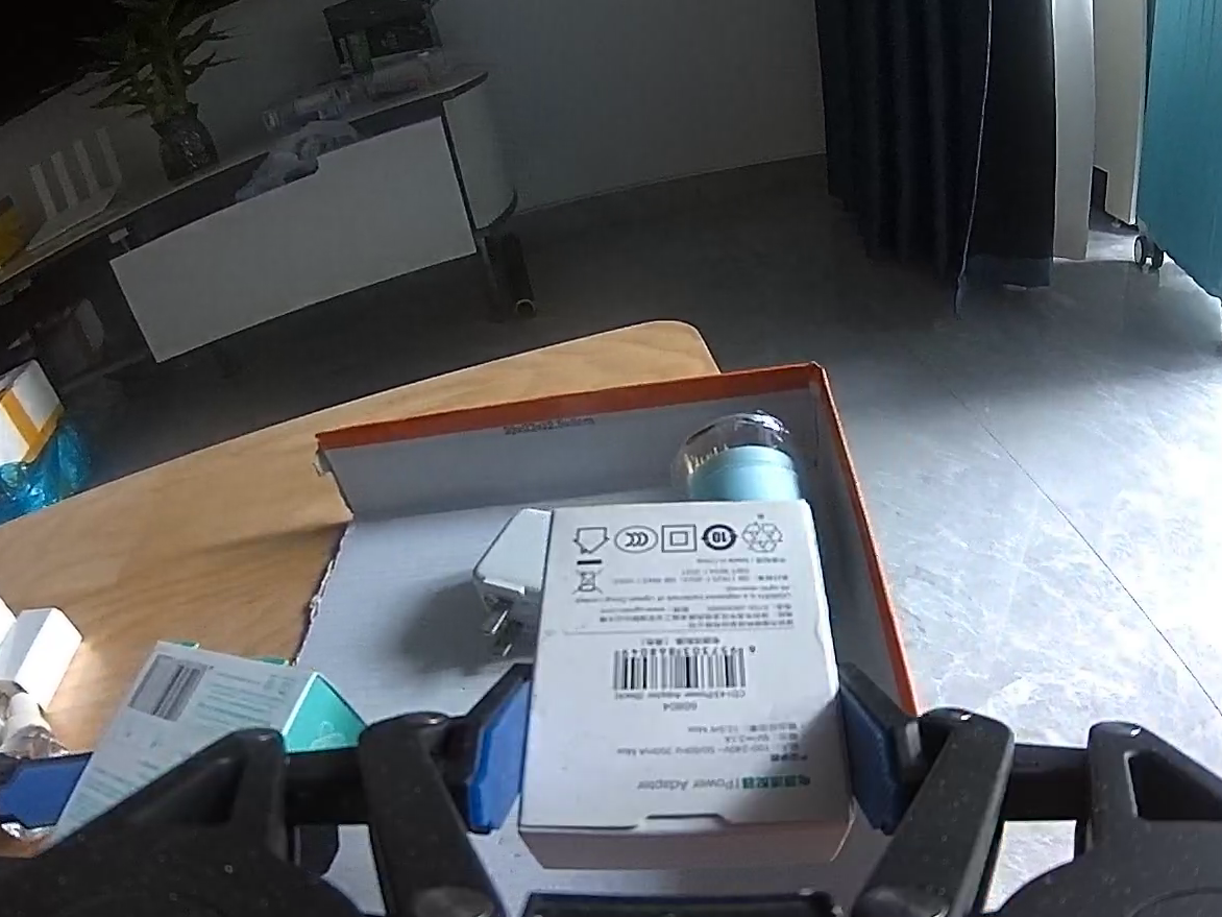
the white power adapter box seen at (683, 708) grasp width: 0.050 m
